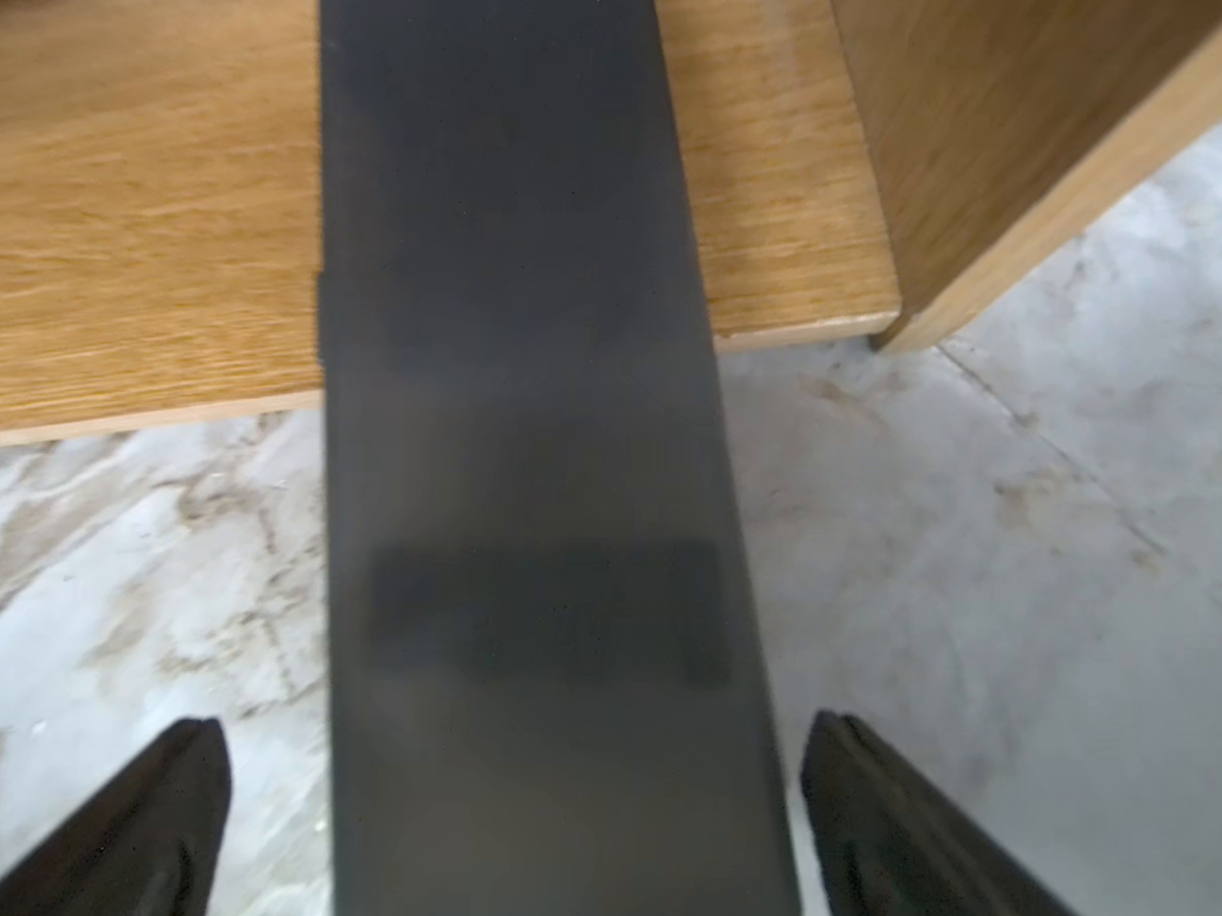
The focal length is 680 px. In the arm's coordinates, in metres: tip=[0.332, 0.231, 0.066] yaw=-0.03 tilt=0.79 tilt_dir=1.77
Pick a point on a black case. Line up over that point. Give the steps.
Black case: at (558, 795)
Spot straight below the gripper: (538, 741)
Offset right in the picture ≈ 0.003 m
Offset up in the picture ≈ -0.007 m
Picture right, in the arm's axes = (cos(yaw), sin(yaw)) = (cos(-0.03), sin(-0.03)) = (1.000, -0.030)
Picture up, in the arm's axes = (-sin(yaw), cos(yaw)) = (0.030, 1.000)
Move = offset right × picture right + offset up × picture up = 0.003 × (1.000, -0.030) + (-0.007) × (0.030, 1.000) = (0.003, -0.007) m
Target = tip + move = (0.332, 0.231) + (0.003, -0.007) = (0.335, 0.224) m
Length of the move = √(0.003² + (-0.007)²) = 0.008 m
Lined up already (within 0.02 m)? 0.008 < 0.02, so yes
